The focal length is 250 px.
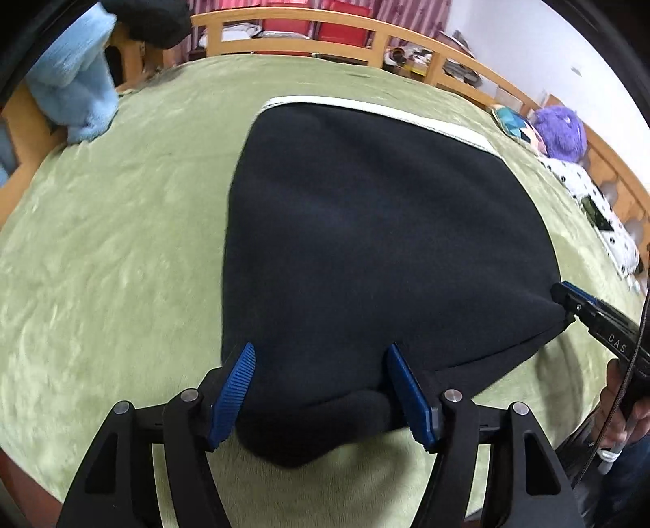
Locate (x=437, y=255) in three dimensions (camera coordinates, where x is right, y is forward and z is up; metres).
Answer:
(0.075, 0.149, 0.018)

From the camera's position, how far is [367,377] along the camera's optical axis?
108 millimetres

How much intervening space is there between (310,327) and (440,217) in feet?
0.42

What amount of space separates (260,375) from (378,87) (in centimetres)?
68.3

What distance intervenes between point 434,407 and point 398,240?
107 millimetres

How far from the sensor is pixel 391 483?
86 mm

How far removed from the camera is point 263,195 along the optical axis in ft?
0.49

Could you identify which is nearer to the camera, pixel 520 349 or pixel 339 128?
pixel 520 349

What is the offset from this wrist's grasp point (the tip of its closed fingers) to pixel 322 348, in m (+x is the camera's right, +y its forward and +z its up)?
(0.001, -0.019, 0.005)

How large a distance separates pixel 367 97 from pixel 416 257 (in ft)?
1.43

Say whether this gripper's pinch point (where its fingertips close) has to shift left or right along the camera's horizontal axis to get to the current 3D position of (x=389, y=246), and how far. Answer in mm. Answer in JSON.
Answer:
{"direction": "right", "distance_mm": 42}

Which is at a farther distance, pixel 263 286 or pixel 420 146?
pixel 420 146

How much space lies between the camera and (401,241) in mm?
150

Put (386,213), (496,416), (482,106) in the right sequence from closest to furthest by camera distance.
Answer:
(496,416)
(386,213)
(482,106)

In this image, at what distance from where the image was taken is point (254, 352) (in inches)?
4.28

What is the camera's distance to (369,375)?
0.357ft

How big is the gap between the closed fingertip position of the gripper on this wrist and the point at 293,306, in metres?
0.03

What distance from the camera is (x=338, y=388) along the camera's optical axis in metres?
0.10

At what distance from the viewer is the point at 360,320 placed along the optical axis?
0.12 m

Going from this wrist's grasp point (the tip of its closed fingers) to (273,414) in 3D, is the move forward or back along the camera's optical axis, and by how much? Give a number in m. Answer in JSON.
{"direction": "back", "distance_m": 0.035}

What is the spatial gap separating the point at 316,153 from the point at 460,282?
0.14 meters

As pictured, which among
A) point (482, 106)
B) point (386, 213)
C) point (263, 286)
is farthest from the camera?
point (482, 106)

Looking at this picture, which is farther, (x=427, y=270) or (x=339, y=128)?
(x=339, y=128)

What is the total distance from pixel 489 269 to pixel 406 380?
0.12 metres

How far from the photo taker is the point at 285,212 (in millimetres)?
143

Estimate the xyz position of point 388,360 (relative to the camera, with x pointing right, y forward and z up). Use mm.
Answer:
(32, 110, -36)

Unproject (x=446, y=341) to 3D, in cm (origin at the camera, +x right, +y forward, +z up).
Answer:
(7.0, 12.4, -3.2)
